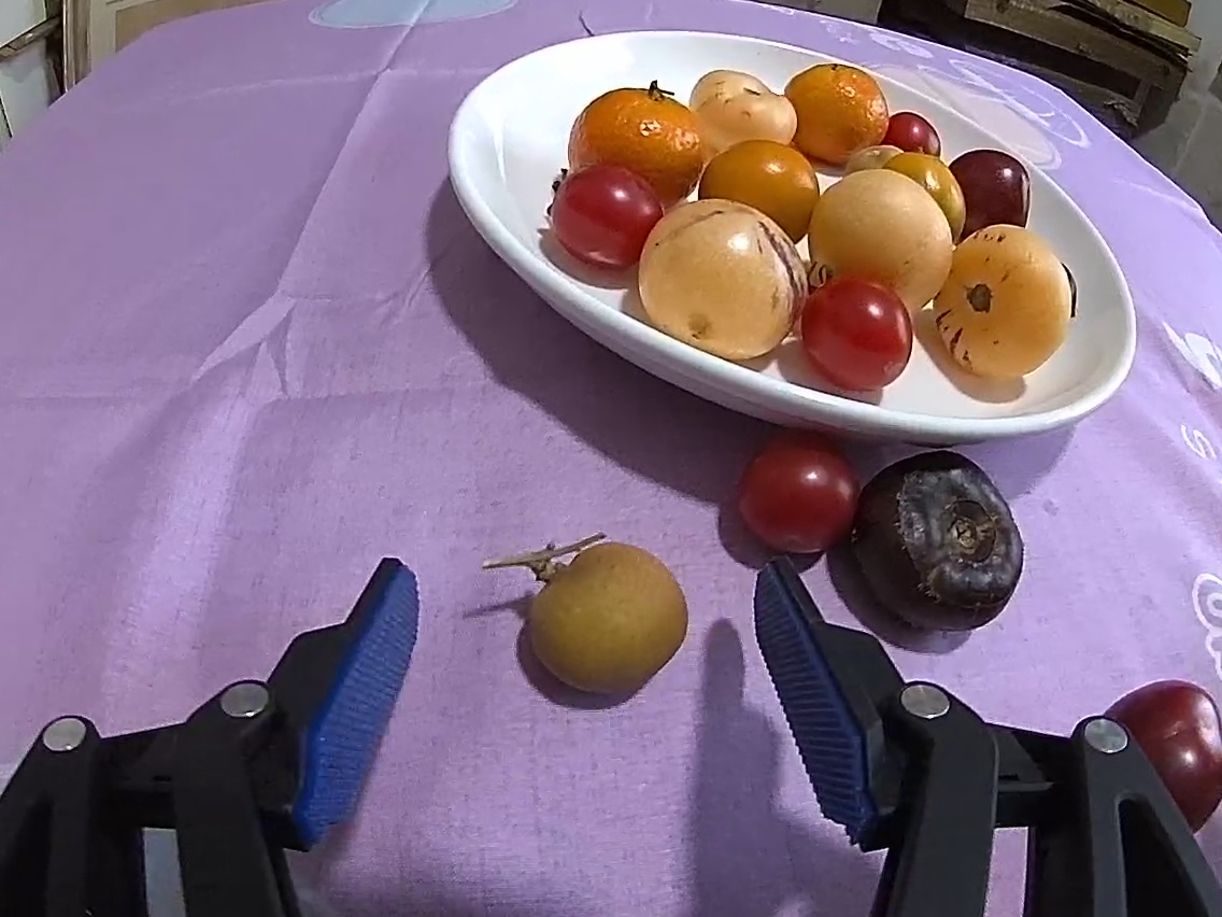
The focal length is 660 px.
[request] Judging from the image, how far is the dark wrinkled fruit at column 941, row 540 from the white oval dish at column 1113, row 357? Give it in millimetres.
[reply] 101mm
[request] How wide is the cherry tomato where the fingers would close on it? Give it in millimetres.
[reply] 27mm
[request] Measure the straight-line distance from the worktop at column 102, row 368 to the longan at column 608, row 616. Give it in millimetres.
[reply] 175mm
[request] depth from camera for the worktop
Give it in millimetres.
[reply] 170mm
